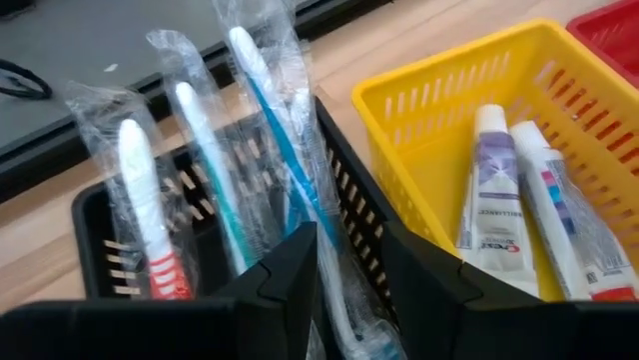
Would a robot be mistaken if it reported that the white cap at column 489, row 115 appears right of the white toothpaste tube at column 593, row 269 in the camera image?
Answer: yes
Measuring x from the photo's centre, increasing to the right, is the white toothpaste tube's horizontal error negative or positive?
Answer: positive
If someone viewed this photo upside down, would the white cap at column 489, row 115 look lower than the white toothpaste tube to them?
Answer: yes
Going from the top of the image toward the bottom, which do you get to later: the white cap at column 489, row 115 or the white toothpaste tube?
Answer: the white toothpaste tube
